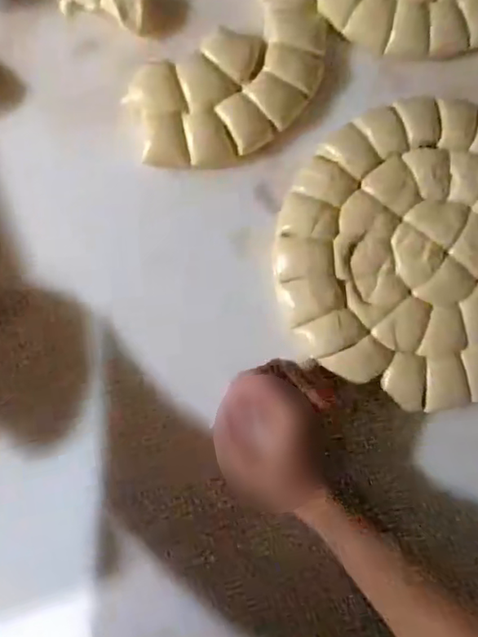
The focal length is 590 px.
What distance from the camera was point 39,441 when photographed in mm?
516

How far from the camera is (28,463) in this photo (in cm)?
51.6

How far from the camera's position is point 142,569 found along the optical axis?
52.2 cm

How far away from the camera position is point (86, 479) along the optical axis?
518mm

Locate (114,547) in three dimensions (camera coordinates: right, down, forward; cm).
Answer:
(-10.3, 19.1, 51.8)

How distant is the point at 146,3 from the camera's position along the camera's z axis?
1.704 ft

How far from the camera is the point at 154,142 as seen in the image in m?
0.508

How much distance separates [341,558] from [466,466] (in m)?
0.151

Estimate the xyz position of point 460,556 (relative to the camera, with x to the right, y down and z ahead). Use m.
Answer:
(0.178, 0.191, 0.480)

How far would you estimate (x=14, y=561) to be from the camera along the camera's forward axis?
508mm

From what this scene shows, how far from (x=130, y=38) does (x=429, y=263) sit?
13.01 inches

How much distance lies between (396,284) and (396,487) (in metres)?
0.171

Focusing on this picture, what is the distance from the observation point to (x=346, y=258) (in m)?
0.511

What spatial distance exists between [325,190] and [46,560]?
388 mm

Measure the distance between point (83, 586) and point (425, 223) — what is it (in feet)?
1.381

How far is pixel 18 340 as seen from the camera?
0.513 m

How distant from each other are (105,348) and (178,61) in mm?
259

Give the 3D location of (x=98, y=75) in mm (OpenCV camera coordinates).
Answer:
(-124, -215, 518)
